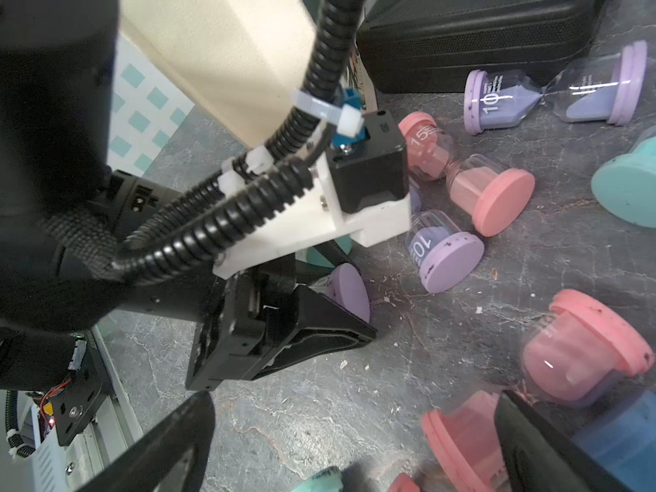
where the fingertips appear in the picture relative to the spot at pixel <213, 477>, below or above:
Above.
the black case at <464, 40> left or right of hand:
Right.
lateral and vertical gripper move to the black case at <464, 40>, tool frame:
Right by 82 mm, up by 124 mm.
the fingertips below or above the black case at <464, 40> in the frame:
Below.
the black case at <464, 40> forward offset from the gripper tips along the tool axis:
208 mm.
